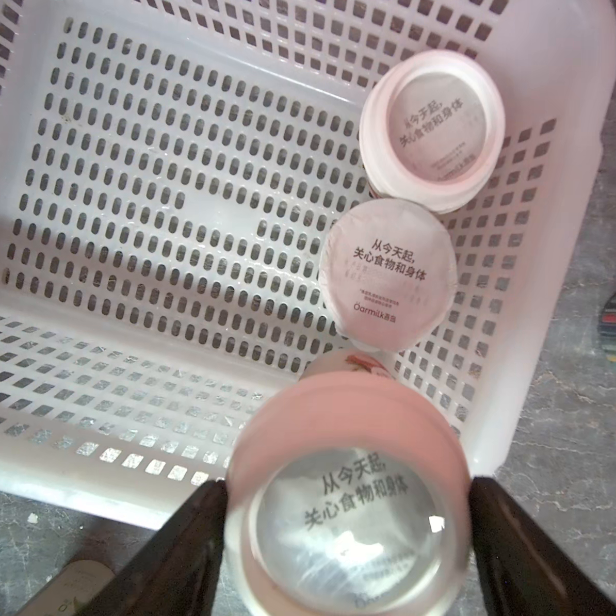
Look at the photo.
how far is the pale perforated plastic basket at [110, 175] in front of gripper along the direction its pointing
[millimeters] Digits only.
183
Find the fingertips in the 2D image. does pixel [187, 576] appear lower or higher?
lower
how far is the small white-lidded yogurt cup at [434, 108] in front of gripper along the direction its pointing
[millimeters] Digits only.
135
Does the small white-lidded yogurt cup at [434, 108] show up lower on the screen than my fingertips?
no
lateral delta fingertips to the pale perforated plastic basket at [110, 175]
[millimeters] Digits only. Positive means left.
160
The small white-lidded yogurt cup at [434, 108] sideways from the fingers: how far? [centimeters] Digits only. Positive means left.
-4.4
